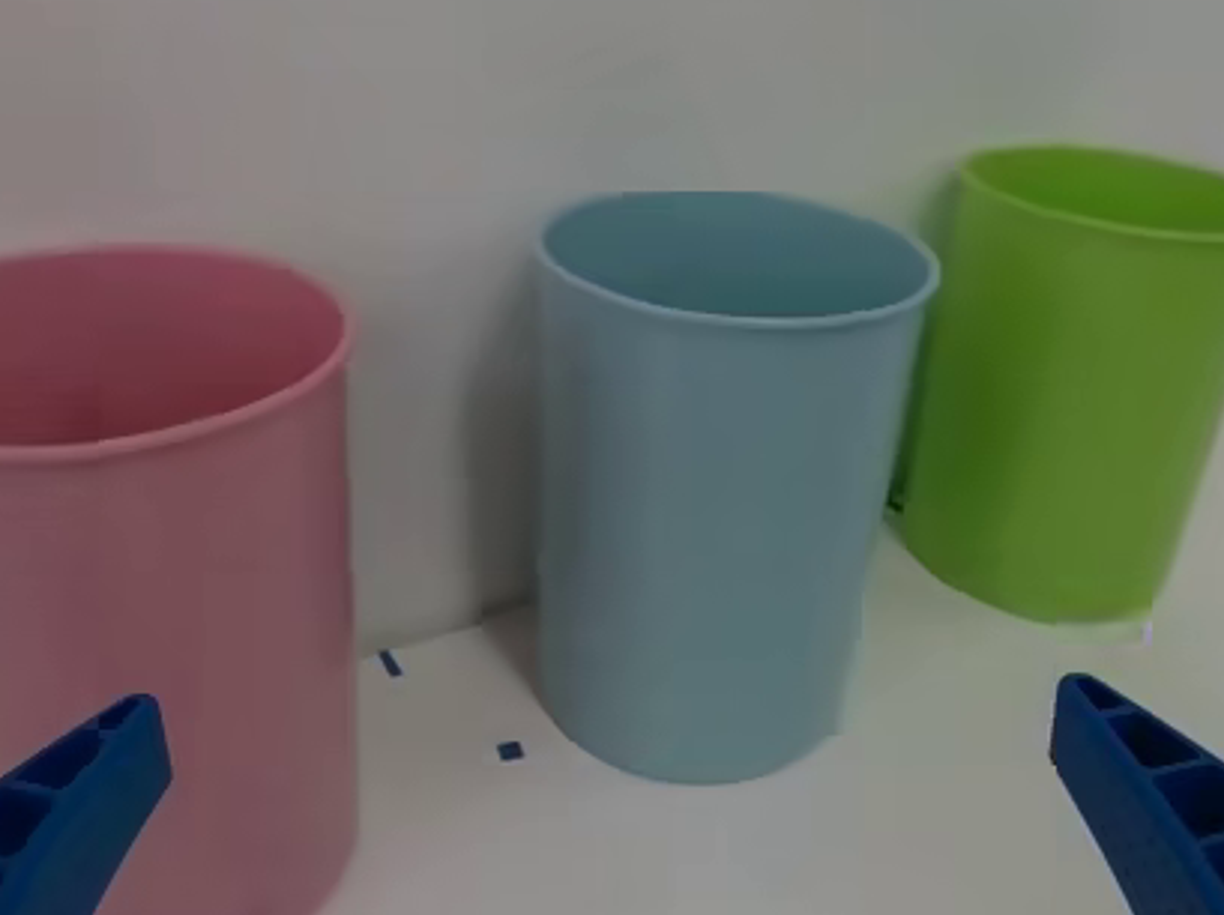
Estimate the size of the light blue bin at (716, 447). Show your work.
True size: about 26.5 cm
Edge pixels: (737, 195), (737, 778)
Size in the image = 778 - 195 = 583 px
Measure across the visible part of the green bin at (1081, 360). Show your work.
True size: about 26.5 cm
Edge pixels: (1030, 617), (1136, 156)
Size in the image = sqrt((1136 - 1030)^2 + (617 - 156)^2) = 473 px
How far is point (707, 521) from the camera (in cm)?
45.8
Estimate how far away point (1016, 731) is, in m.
0.561
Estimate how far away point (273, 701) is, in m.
0.387
